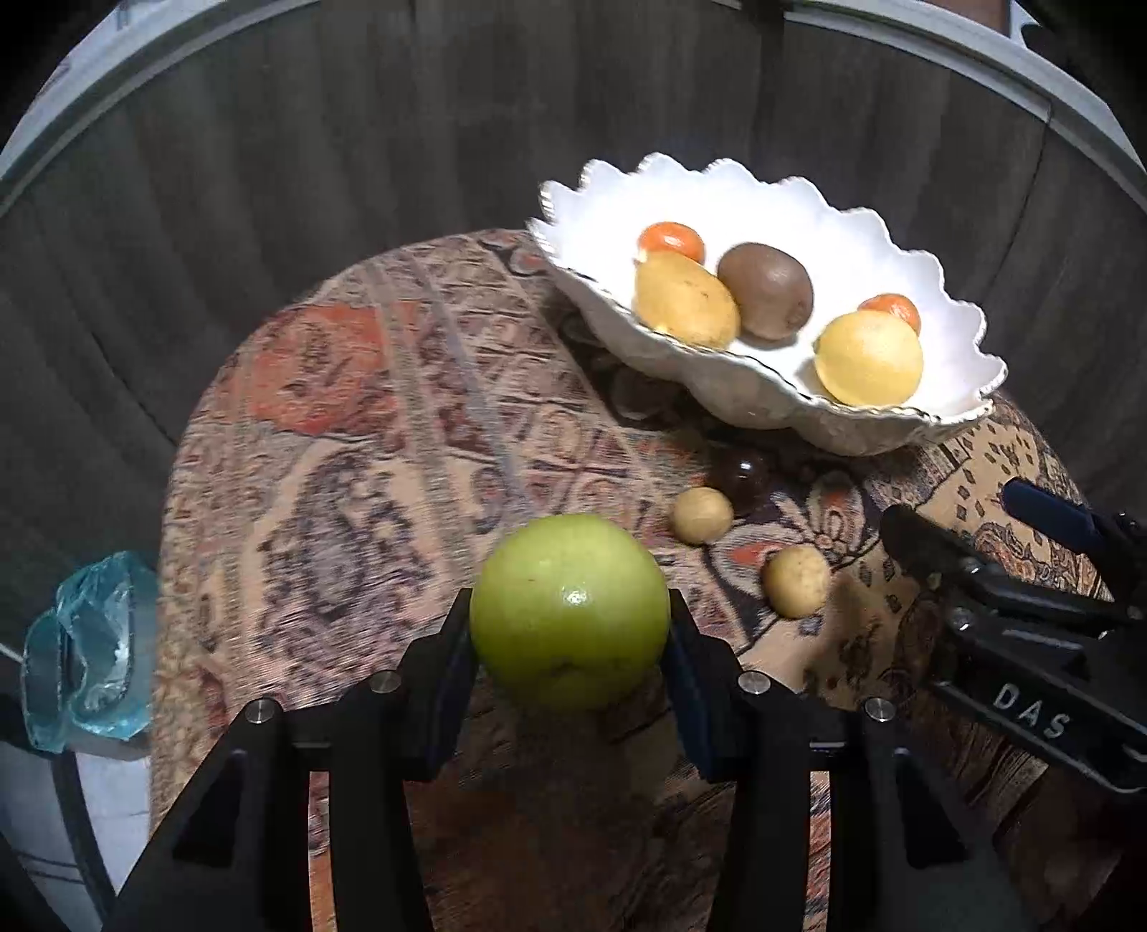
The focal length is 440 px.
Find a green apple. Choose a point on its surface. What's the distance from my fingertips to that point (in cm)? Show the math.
Where the fingertips would meet: pixel (568, 602), depth ≈ 13.1 cm
Green apple: pixel (571, 600), depth ≈ 8.6 cm
Forward = object depth - fingertip depth = 8.6 - 13.1 = -4.5 cm
Right of the fingertips ≈ 0.1 cm
Down from the fingertips ≈ -1.2 cm
Total distance = √(forward² + right² + down²) = √((-4.5)² + 0.1² + (-1.2)²) = 4.7 cm
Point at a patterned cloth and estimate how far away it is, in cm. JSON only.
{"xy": [431, 402], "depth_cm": 20.5}
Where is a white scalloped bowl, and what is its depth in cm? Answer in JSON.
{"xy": [587, 237], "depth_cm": 23.2}
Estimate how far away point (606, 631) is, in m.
0.086
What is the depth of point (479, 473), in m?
0.182
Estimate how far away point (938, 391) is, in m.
0.183
